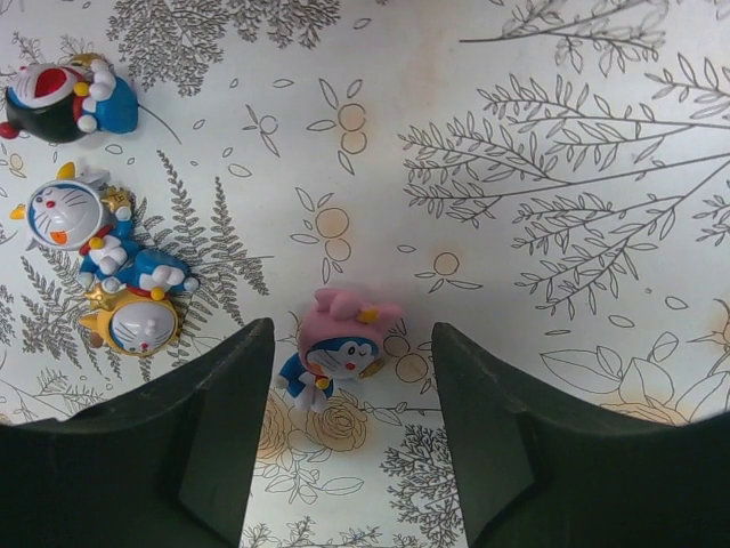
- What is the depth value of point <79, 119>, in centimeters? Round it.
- About 16 cm.
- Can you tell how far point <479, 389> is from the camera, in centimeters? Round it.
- About 9 cm.
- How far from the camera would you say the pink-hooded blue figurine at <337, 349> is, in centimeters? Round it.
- About 14 cm.
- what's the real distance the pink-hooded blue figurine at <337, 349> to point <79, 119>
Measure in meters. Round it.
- About 0.13 m.
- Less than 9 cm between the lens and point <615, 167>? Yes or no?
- No.
